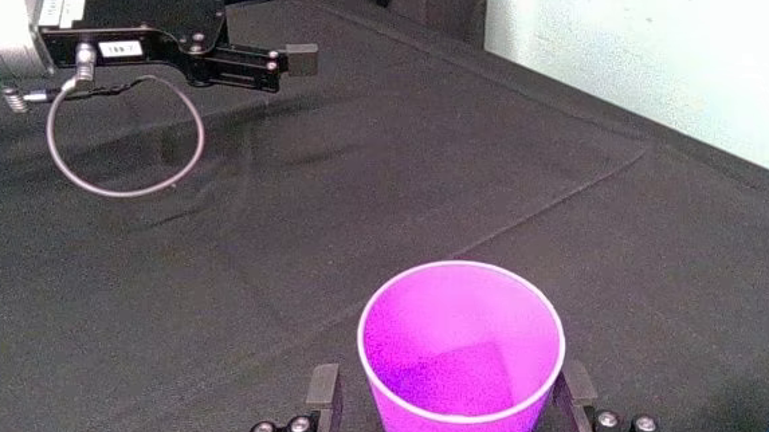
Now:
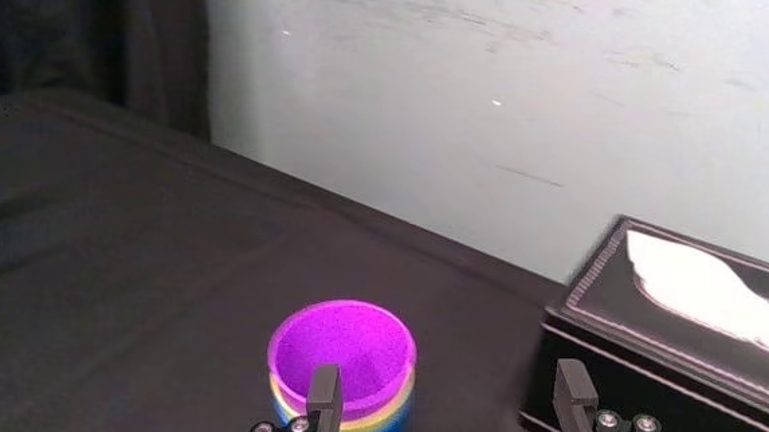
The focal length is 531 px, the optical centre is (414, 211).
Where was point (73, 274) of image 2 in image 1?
[373, 175]
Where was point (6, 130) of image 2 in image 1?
[292, 30]
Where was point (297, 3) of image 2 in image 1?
out of view
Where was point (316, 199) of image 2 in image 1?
[638, 126]
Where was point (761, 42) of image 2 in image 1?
out of view
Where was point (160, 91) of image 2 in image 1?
[426, 4]
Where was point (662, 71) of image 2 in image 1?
out of view
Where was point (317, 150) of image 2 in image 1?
[583, 82]
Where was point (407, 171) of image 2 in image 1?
[706, 113]
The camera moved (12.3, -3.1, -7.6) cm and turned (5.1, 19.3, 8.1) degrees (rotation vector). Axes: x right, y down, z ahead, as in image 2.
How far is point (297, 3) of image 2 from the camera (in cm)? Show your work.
In image 1: out of view, so can't triangulate
Depth ≈ 83.1 cm
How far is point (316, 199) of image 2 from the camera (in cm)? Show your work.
In image 1: (638, 126)
Lens distortion: small
Corrected for the turn = (638, 126) rotated by (-5.1, -19.3, -8.1) degrees = (437, 163)
Disparity in x = 437 - 316 = 121 px
Pixels from centre = 437 - 414 = 23 px
Depth = (focal length × move right - pixels from centre × move ahead) / disparity = (531 × 12.3 - 23 × (-7.6)) / 121 = (6531.3 - (-174.8)) / 121 = 6706.1 / 121 = 55.4 cm
